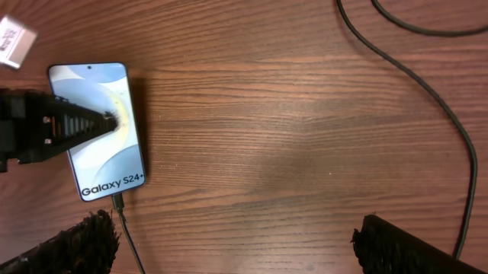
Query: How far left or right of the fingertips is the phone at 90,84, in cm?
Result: Left: 16.9 cm
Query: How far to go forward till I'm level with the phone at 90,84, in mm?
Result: 198 mm
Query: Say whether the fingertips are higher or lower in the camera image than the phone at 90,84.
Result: Lower
